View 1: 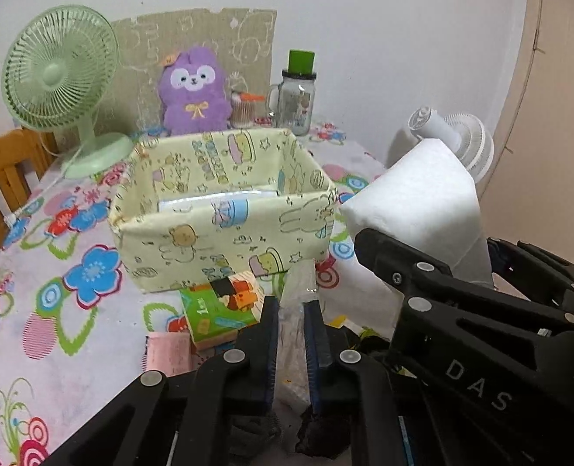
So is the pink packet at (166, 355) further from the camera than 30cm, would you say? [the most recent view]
No.
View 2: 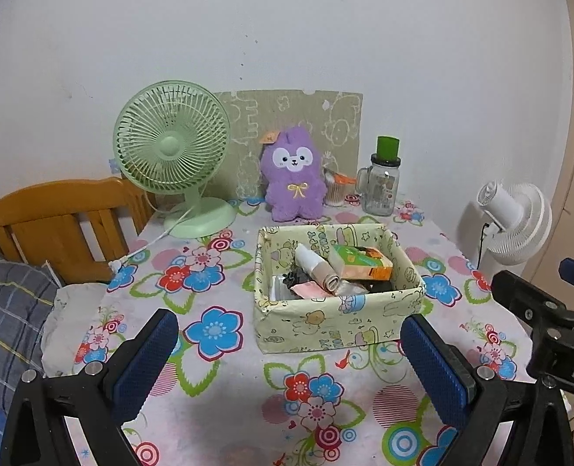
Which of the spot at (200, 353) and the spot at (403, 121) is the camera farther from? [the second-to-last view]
Looks like the spot at (403, 121).
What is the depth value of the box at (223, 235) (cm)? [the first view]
The camera is 21.3cm from the box at (223, 235).
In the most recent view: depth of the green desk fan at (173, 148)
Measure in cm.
The depth is 40.7cm.
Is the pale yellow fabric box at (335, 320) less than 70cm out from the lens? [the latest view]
Yes.
